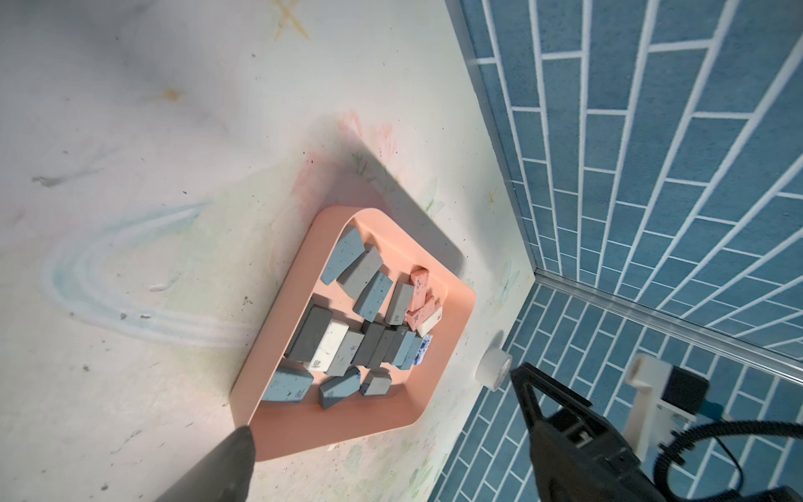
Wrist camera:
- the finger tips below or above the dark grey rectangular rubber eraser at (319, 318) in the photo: below
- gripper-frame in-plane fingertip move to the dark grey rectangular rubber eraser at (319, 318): left: 6.0cm, down: 5.0cm
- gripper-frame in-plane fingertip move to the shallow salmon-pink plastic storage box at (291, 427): left: 8.5cm, down: 13.2cm
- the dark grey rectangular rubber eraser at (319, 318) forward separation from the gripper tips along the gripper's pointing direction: 12.7cm
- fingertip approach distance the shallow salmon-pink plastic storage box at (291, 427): 9.4cm
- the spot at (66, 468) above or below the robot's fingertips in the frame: below
